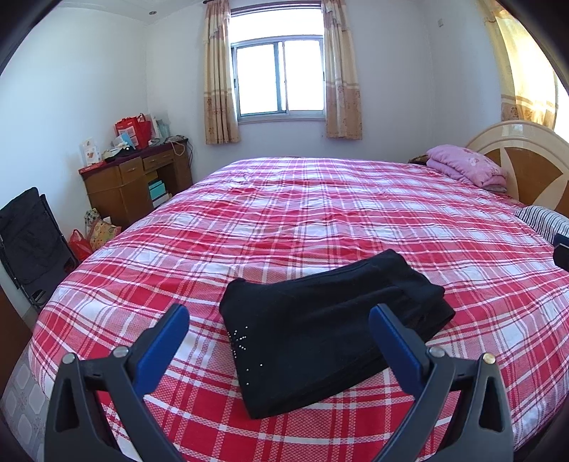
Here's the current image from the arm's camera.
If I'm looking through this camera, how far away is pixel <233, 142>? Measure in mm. 2145
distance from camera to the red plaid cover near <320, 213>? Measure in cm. 52.2
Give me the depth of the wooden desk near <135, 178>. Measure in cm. 144.8
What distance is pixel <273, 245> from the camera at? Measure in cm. 40.5
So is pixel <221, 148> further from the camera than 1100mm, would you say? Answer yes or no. Yes
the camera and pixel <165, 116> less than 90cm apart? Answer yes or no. No
